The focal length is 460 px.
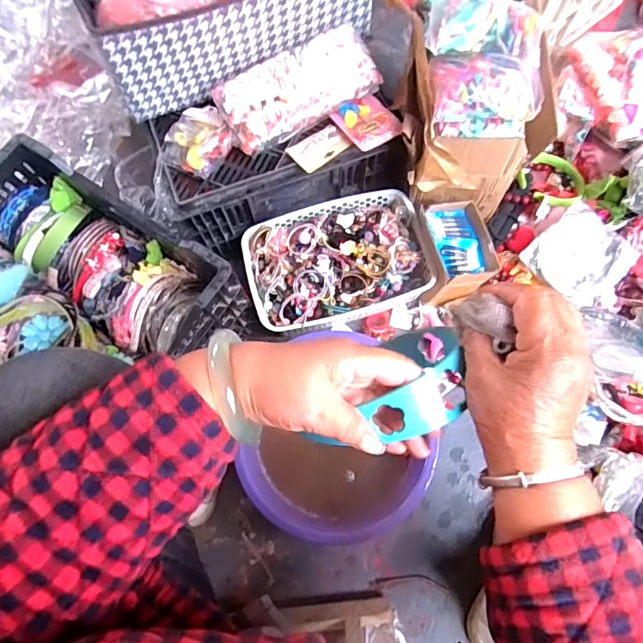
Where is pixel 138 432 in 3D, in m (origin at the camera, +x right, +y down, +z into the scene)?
(-0.104, 0.063, 0.264)

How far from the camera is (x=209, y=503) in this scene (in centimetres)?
72.5

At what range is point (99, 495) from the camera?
0.845 feet

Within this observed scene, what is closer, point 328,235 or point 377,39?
point 328,235

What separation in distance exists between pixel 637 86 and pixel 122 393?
100.5 cm

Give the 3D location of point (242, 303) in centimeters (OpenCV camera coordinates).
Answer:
(-12.1, -2.7, 71.4)

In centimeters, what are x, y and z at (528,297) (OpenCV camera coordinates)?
(12.4, -1.4, 27.8)

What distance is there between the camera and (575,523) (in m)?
0.254

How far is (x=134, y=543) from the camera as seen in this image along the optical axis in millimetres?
271

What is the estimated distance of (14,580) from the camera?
24.1cm

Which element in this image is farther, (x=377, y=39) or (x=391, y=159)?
(x=377, y=39)

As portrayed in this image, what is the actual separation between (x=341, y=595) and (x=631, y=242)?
761mm

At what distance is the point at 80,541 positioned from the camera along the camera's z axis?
253mm

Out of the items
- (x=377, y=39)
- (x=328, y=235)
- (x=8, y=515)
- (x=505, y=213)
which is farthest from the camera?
(x=377, y=39)

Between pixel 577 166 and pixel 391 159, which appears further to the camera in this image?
pixel 577 166

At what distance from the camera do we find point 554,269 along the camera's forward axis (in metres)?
0.786

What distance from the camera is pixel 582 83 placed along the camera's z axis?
86.5cm

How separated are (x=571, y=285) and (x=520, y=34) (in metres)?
0.402

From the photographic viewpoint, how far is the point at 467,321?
1.021 ft

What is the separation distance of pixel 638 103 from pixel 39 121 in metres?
1.114

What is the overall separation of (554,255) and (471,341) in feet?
1.907

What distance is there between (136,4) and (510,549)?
0.729 meters

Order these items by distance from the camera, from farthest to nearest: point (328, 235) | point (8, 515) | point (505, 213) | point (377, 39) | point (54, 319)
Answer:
point (377, 39), point (505, 213), point (328, 235), point (54, 319), point (8, 515)
